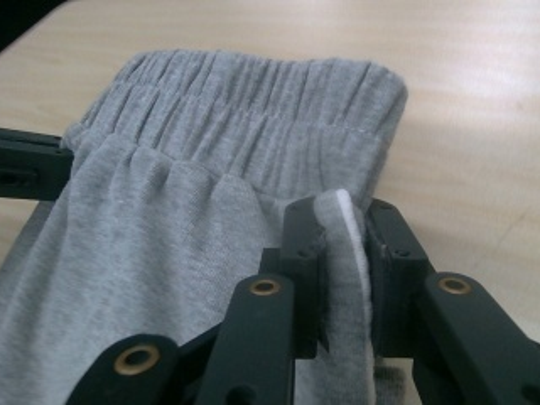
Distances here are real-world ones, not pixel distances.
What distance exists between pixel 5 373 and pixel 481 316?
0.152 metres

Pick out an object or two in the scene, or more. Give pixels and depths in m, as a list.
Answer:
- elastic waistband [269, 102]: 0.163 m

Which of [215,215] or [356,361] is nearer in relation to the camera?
[356,361]

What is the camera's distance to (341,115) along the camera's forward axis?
0.439ft

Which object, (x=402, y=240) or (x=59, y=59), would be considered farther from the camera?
(x=59, y=59)

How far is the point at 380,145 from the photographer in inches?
4.69

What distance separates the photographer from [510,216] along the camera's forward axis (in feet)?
0.426

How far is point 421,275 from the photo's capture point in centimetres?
7.3

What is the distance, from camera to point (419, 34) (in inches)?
8.21

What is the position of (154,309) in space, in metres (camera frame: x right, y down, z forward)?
(-0.037, 0.035, 0.124)

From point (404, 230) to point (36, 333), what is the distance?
14.4 cm

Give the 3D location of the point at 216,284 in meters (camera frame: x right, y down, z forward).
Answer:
(-0.017, 0.027, 0.124)

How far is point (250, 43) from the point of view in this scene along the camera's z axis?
0.268m

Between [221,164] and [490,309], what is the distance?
0.391 feet

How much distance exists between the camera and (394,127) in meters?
0.128

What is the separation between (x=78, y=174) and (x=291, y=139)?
0.304 feet

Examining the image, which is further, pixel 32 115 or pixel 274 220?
pixel 32 115

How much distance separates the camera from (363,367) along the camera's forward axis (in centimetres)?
8.0
